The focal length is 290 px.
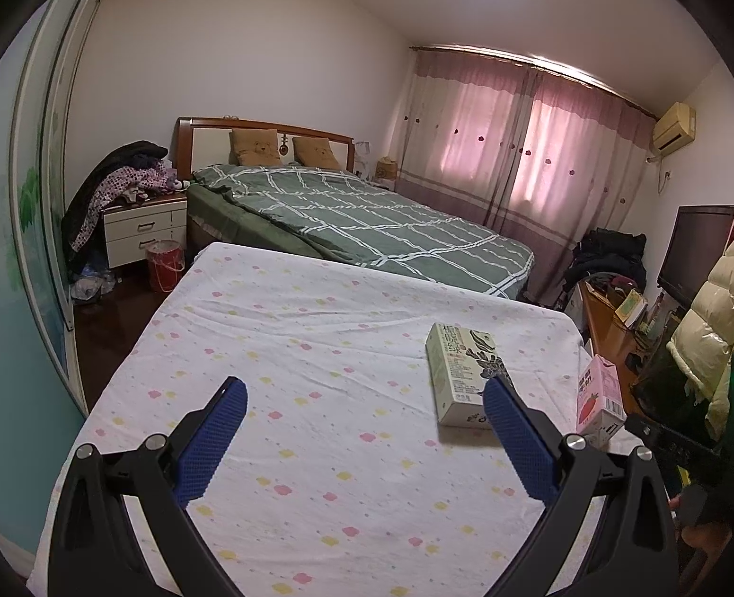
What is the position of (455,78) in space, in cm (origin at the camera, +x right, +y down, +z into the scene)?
(105.7, -257.7, 258.1)

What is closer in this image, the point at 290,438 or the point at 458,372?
the point at 290,438

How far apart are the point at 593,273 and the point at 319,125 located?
2.829 meters

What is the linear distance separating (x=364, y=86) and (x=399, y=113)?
68.9 cm

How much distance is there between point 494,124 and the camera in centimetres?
254.3

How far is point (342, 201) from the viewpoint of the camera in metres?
1.827

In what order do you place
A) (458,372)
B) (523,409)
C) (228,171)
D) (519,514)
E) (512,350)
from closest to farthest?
(523,409) < (519,514) < (458,372) < (512,350) < (228,171)

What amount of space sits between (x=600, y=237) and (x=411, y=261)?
2329mm

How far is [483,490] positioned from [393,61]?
154.56 inches

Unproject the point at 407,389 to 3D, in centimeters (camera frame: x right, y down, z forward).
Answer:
(3.7, 8.3, 25.7)

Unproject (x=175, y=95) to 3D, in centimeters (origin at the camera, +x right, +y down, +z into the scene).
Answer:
(-135.7, -145.9, 135.5)

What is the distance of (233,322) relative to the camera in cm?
27.4

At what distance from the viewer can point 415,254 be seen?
1.170 metres

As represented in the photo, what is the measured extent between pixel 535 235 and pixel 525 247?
714mm

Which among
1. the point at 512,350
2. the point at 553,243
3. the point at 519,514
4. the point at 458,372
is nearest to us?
the point at 519,514

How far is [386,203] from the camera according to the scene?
6.980 feet

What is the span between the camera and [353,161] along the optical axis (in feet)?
9.959

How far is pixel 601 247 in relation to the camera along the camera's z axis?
6.471 feet

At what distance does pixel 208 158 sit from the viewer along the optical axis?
1776mm

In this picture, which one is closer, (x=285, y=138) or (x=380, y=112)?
(x=285, y=138)

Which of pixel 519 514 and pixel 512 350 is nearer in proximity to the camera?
pixel 519 514

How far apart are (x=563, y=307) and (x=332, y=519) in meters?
2.805

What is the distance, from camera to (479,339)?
1.002ft
